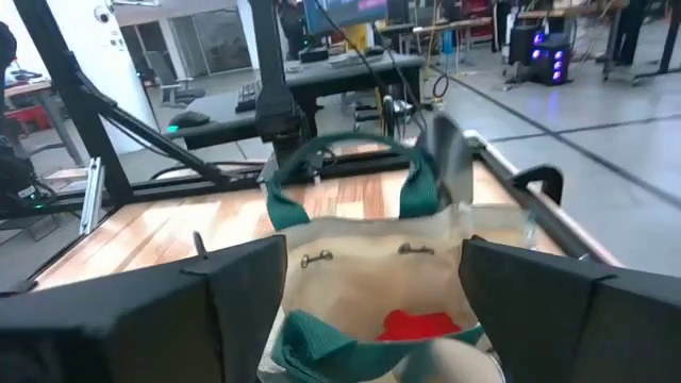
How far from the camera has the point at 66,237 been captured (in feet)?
2.15

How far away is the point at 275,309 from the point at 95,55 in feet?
14.53

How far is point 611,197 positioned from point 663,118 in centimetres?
152.8

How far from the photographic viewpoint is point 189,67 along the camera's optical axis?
443.8cm

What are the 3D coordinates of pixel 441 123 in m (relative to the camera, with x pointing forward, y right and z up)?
(0.261, 0.075, 0.052)

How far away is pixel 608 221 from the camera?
1767 mm

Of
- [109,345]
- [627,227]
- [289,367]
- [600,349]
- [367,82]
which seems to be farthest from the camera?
[627,227]

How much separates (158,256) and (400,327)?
1.331 feet

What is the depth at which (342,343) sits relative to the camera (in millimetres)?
162

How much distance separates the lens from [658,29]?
432.0 cm

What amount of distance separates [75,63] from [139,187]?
0.26m

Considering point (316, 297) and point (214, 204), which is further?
point (214, 204)

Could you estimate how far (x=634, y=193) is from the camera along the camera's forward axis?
6.440 feet

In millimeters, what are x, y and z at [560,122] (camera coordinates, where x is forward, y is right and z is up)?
(3012, 1916, 616)

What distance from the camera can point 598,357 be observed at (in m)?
0.06

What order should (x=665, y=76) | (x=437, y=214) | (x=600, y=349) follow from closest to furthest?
(x=600, y=349) → (x=437, y=214) → (x=665, y=76)

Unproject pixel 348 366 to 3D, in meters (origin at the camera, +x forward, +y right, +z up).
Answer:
(0.158, 0.003, -0.079)

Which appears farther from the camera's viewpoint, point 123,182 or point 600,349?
point 123,182

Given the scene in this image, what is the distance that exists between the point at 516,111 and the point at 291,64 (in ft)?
9.63

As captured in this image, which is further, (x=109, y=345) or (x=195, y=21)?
(x=195, y=21)

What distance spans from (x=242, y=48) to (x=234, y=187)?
14.252 feet

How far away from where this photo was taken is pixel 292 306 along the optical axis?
9.92 inches

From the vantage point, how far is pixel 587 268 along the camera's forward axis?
0.07 metres
